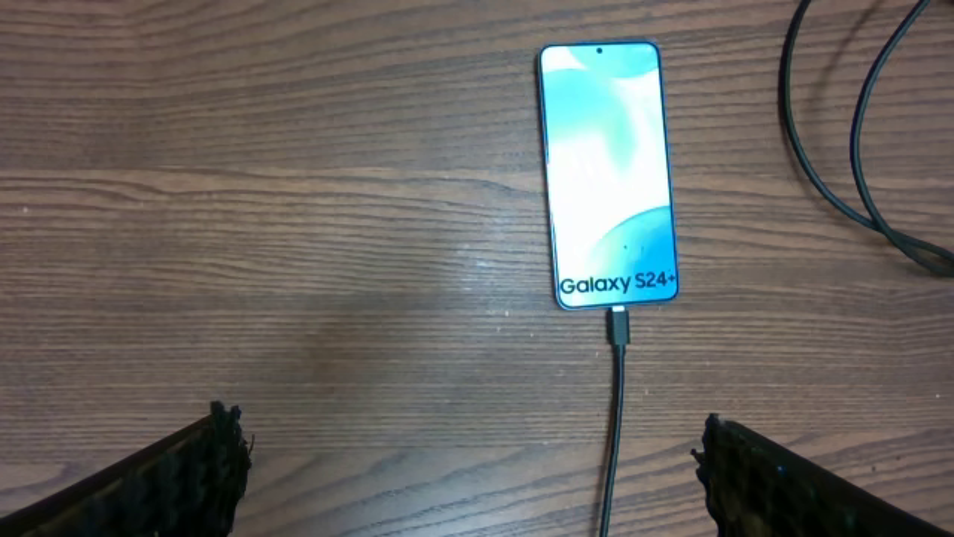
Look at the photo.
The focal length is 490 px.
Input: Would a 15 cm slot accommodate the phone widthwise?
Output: yes
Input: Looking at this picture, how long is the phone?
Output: approximately 15.7 cm
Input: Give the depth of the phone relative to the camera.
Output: approximately 28.9 cm
